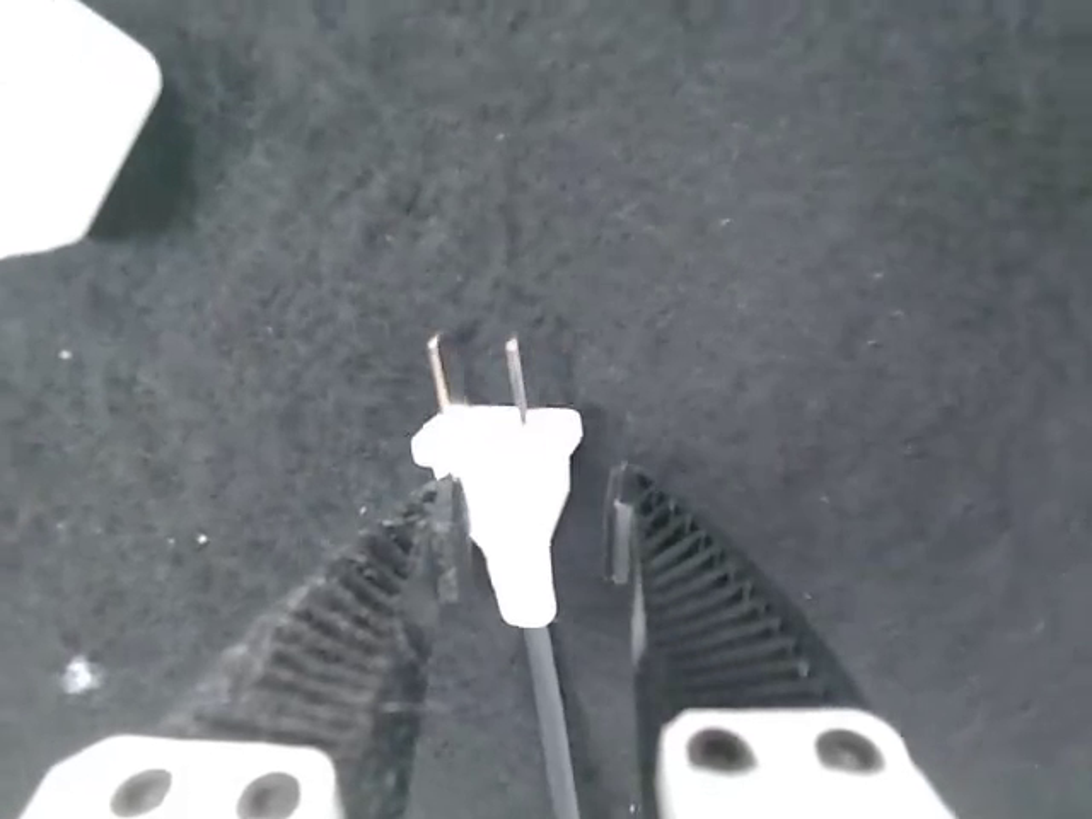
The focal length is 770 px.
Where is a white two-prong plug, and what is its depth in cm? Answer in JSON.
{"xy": [509, 451], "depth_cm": 11.5}
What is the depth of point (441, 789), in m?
0.144
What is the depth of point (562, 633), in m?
0.135
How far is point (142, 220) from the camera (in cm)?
10.9
